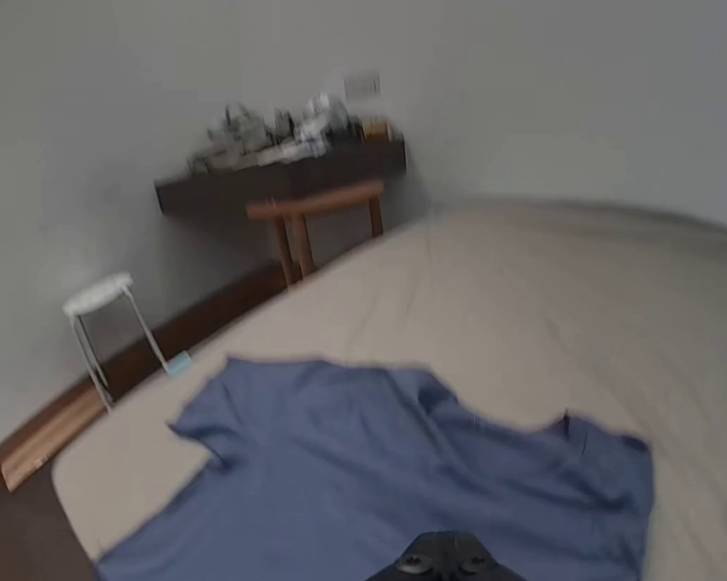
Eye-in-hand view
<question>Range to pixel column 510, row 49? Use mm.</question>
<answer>1189 millimetres</answer>
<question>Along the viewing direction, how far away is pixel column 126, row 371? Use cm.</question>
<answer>162 centimetres</answer>
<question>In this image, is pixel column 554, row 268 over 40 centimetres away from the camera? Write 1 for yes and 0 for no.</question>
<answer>1</answer>
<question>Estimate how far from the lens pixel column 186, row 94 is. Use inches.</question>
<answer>68 inches</answer>
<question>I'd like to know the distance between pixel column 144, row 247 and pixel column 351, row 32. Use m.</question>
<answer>1.29 metres</answer>
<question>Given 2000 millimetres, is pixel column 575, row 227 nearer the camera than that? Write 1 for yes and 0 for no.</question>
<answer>1</answer>
